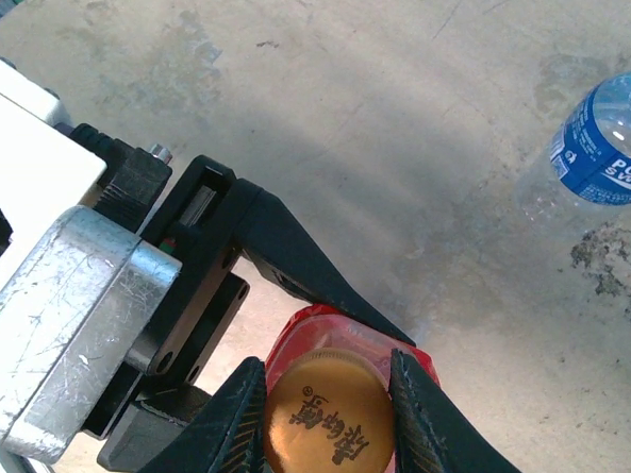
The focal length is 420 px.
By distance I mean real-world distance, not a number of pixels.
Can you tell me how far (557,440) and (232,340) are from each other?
9.35 inches

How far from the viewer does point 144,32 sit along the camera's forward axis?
423mm

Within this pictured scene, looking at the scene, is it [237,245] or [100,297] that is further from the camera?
[237,245]

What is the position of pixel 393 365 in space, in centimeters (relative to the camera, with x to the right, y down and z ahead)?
(1.7, 2.7, 8.8)

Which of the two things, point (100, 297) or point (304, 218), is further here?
point (304, 218)

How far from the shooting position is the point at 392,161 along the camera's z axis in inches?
13.76

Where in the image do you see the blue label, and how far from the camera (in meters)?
[605, 146], 0.211 meters

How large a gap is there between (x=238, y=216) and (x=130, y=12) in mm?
401

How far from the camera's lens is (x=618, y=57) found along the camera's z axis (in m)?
0.354

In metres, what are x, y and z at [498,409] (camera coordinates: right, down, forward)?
(0.127, 0.120, 0.285)

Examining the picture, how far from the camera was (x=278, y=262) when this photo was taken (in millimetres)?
143

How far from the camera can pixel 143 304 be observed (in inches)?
3.34

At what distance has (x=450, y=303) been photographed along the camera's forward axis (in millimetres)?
310

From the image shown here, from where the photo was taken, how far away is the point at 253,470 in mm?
82

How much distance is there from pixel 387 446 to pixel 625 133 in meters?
0.209

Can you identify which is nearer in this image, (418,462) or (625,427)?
(418,462)

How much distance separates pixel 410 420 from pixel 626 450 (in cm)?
29.3

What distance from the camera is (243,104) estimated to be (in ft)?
1.256
